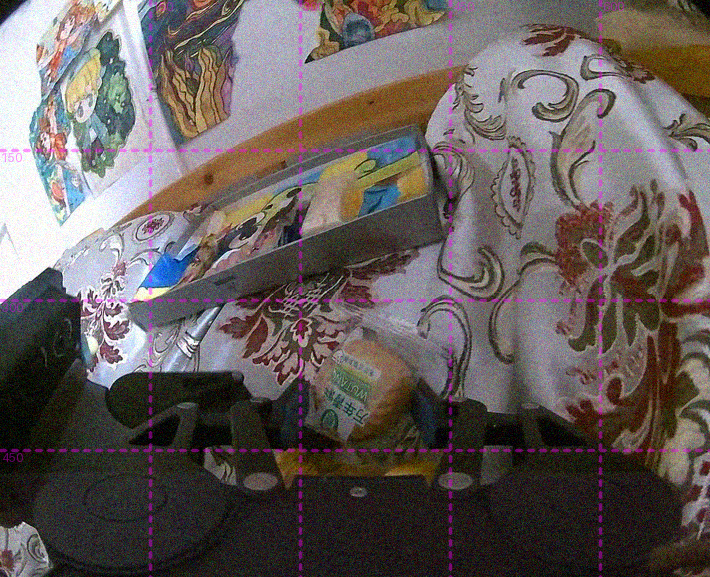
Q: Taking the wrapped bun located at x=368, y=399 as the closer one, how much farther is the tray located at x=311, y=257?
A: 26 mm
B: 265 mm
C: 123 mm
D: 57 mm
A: C
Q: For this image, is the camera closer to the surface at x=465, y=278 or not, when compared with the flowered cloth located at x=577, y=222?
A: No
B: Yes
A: A
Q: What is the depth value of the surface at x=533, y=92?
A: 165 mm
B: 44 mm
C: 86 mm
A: A
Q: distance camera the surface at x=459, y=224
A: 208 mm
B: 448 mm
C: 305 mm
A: A
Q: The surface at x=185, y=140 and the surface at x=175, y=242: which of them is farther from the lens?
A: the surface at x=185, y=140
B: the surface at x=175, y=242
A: A
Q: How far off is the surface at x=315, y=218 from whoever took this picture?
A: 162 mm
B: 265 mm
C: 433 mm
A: B
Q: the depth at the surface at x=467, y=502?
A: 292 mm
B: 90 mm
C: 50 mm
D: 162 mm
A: C
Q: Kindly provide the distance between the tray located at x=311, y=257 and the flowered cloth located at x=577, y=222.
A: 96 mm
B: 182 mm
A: B
